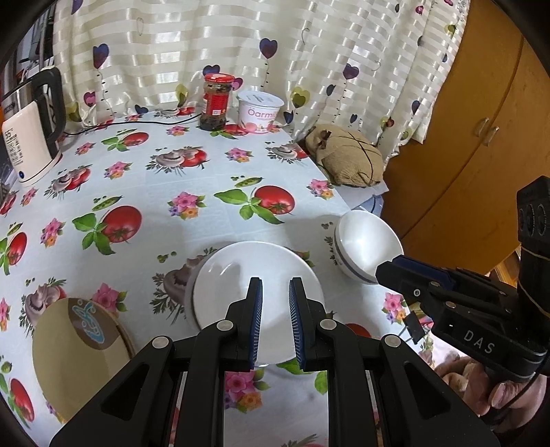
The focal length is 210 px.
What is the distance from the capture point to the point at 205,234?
0.884 feet

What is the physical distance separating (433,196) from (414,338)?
29.17 inches

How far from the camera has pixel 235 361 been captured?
0.07 metres

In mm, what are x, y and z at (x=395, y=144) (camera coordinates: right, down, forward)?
(511, -363, 730)

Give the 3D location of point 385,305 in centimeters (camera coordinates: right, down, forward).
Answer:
(16.5, 11.0, 26.8)

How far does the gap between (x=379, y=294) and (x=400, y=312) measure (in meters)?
0.05

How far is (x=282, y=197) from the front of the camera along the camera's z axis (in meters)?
0.35

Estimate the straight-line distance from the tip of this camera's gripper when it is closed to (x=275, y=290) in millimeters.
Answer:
73

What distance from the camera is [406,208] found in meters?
0.85

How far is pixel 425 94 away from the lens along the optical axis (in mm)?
526

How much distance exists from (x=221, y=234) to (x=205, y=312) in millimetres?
142

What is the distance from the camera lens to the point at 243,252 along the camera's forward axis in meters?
0.19

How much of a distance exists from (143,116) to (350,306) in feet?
2.08

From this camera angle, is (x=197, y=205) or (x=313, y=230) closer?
(x=197, y=205)

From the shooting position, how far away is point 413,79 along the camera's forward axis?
1.691 ft

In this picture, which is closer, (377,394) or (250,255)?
(377,394)

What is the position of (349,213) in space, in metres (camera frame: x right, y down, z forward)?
(0.104, -0.024, 0.274)

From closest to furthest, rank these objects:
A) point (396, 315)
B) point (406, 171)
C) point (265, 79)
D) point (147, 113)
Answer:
point (396, 315) → point (147, 113) → point (265, 79) → point (406, 171)

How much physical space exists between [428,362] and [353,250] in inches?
9.26

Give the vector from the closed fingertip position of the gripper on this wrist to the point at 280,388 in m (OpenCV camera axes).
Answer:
(0.007, 0.129, 0.045)

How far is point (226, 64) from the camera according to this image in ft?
1.34

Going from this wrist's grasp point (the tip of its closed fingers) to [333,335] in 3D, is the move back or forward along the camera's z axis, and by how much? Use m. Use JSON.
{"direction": "back", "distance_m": 0.060}

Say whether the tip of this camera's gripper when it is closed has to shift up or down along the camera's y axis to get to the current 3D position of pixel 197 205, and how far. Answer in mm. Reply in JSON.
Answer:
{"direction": "up", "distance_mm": 73}

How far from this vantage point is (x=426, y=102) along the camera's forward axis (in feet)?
1.83

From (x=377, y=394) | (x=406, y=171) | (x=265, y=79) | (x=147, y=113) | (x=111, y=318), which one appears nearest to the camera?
(x=377, y=394)

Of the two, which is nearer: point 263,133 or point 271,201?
point 271,201

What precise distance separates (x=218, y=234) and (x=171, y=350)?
218 millimetres
